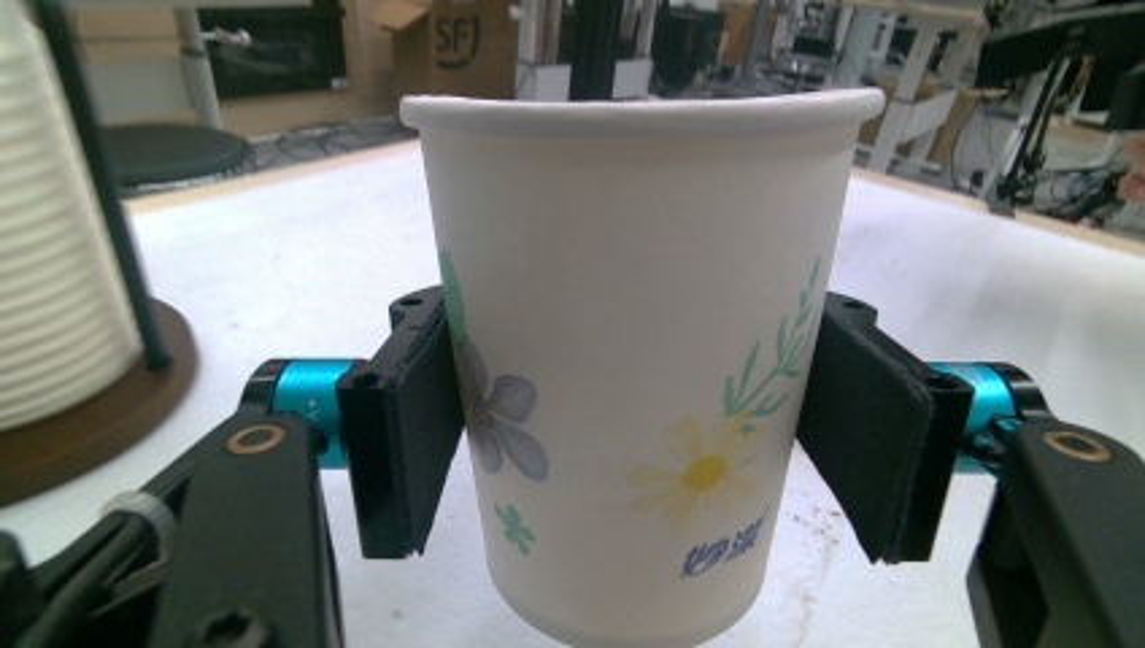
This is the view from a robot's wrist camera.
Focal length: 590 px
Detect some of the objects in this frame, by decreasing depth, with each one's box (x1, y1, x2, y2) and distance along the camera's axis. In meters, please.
1. cardboard box: [370, 0, 516, 100], 2.373 m
2. black round stool: [105, 124, 254, 194], 0.933 m
3. stack of paper cups: [0, 3, 140, 432], 0.172 m

